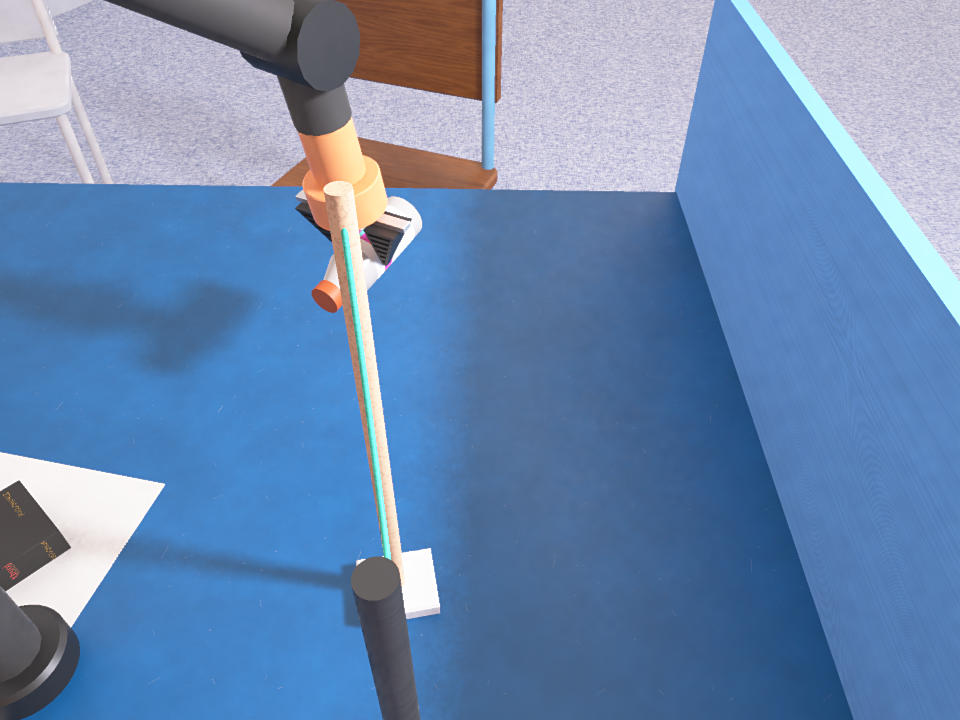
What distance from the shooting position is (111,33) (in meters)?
3.516

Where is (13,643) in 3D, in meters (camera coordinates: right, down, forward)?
(-0.346, 0.210, 0.535)

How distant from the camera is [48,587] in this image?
0.641 metres

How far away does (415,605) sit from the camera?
0.614 metres

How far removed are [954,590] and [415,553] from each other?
408 millimetres

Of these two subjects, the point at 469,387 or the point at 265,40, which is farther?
the point at 469,387

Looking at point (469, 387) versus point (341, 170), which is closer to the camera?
point (341, 170)

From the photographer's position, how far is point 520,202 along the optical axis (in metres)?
1.115

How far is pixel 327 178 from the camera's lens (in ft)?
2.033

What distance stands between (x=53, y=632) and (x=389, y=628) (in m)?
0.496

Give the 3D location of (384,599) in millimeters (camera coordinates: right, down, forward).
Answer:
(-27, 67, 203)

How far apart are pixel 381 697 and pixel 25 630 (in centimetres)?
43.9

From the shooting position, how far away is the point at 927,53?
3352 millimetres

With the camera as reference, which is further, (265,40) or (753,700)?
(753,700)

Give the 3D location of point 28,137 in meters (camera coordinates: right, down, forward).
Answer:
(-1.701, -0.838, 2.723)

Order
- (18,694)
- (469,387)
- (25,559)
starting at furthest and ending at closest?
(469,387) > (25,559) > (18,694)

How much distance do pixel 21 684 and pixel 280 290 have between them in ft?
1.757

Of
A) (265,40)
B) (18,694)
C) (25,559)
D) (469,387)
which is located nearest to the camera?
(265,40)

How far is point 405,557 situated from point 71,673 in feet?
0.916

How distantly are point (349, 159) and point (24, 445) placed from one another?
475 mm

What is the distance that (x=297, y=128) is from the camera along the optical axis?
1.934 feet

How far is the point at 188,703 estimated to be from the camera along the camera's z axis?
1.870ft

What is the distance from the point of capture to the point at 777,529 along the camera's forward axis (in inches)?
27.07
